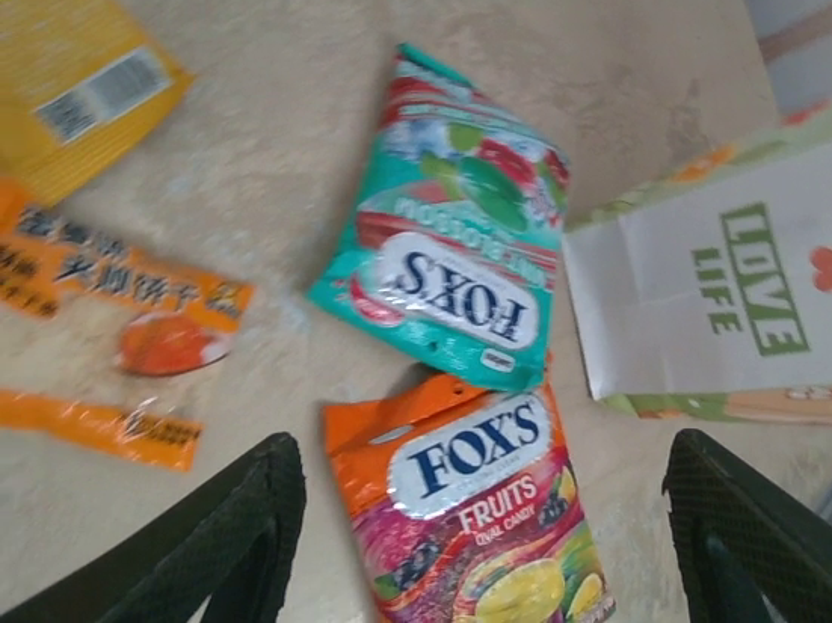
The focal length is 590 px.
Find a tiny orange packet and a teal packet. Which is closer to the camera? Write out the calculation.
Tiny orange packet: at (118, 335), depth ≈ 20.9 cm
Teal packet: at (444, 264), depth ≈ 27.7 cm
Compare the depths: 20.9 < 27.7
Closer to the camera: tiny orange packet
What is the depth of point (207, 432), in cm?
23.5
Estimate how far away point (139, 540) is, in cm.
6.3
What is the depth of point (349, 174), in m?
0.30
